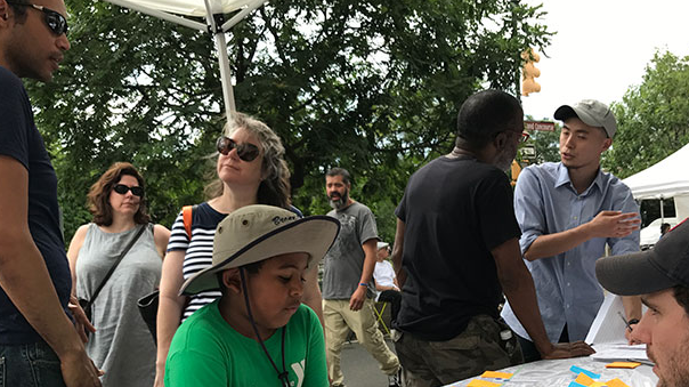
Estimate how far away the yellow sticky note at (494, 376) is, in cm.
250.8
